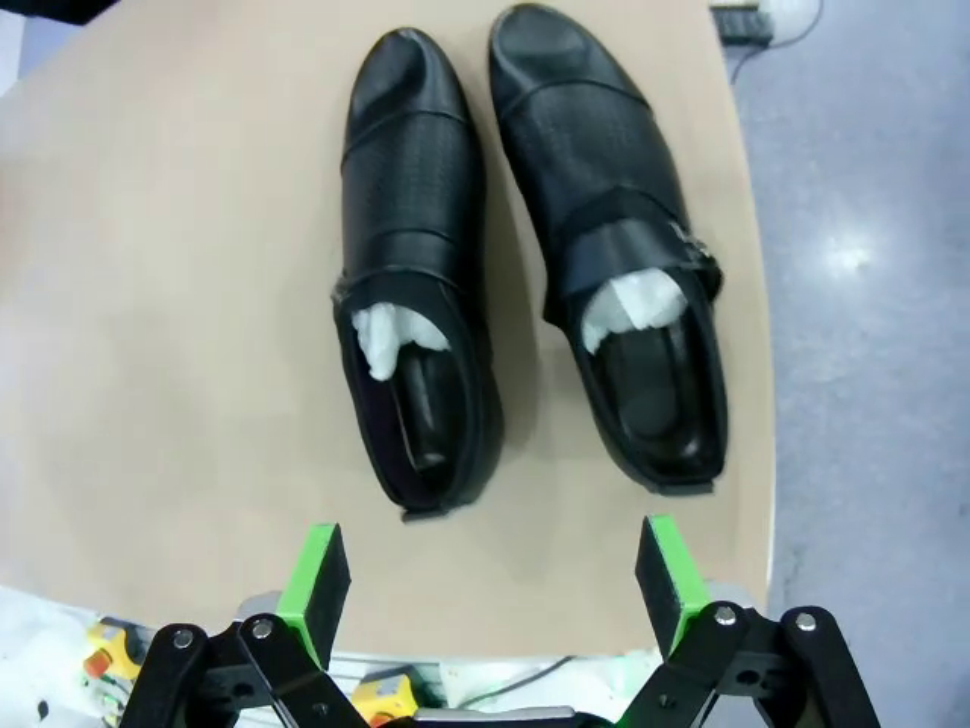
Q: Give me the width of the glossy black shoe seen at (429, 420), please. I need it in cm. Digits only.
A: 6.8
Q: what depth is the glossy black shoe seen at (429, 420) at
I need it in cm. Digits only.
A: 28.8
